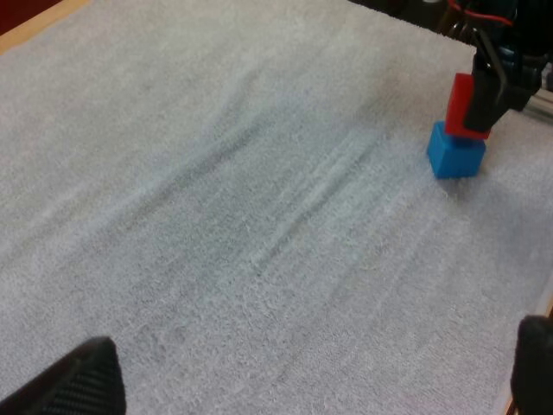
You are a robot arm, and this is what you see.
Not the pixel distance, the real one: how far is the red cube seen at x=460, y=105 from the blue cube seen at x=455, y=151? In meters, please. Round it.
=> Approximately 0.05 m.
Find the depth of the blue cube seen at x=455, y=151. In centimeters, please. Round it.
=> I'd estimate 47 cm.
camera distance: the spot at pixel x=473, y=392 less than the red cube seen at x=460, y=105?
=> Yes
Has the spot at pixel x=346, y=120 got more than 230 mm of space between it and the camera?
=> Yes
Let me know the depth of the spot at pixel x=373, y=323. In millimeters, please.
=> About 406 mm.
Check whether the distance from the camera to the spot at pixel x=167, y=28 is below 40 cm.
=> No
